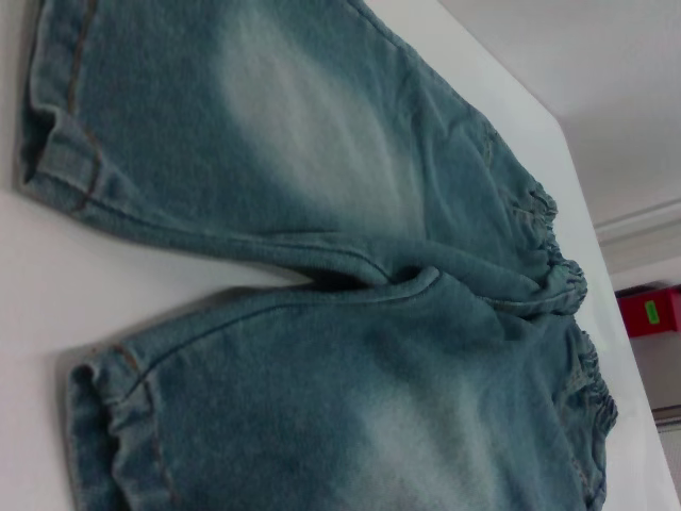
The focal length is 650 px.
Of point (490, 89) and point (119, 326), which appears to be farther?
point (490, 89)

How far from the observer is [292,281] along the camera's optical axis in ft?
0.850

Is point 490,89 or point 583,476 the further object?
point 490,89

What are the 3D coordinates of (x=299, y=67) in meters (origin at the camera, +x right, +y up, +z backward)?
(-0.017, 0.094, -0.319)

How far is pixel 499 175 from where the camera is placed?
1.745 feet

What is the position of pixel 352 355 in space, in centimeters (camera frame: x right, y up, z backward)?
(0.8, -4.0, -26.9)

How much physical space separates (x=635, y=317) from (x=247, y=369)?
258.0 cm

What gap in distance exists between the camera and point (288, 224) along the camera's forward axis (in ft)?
0.878

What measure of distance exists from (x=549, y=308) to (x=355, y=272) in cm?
25.1

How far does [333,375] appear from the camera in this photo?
25.1 cm

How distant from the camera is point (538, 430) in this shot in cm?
42.2

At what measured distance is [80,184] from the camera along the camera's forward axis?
0.605 feet

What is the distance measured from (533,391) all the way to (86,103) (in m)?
0.342

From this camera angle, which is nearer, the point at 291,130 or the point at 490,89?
the point at 291,130

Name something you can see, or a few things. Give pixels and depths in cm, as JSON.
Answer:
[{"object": "shorts", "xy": [97, 427], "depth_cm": 16.4}]

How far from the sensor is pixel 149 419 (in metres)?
0.175

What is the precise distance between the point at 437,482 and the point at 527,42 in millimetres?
541

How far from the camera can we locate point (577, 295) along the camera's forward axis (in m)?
0.513
